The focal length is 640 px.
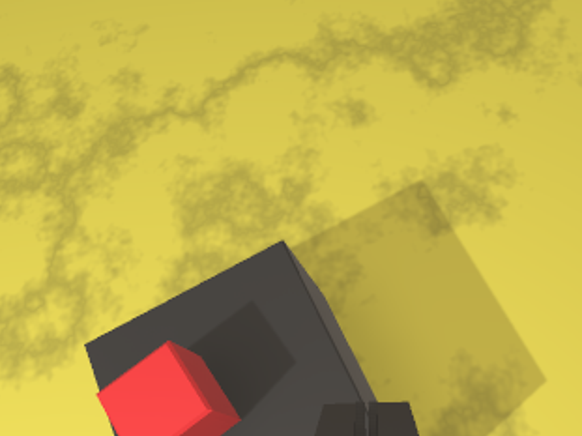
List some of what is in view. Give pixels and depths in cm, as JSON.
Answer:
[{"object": "cube", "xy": [167, 408], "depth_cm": 20.3}]

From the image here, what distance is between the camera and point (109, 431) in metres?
0.32

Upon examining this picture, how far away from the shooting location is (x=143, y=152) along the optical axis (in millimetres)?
378

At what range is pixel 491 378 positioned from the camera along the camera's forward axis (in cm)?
27.6

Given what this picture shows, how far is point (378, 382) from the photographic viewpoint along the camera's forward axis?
0.29 m

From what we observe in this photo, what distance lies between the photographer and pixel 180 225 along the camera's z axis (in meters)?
0.35

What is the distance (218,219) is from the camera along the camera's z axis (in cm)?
34.7

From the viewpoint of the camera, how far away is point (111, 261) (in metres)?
0.35
